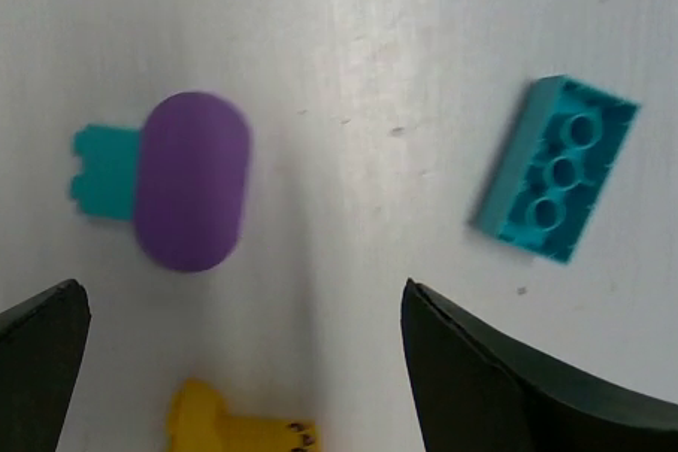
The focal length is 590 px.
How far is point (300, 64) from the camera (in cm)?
22.5
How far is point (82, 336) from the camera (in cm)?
15.0
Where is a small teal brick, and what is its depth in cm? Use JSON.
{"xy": [574, 126], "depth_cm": 21.4}
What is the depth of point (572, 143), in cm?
21.1
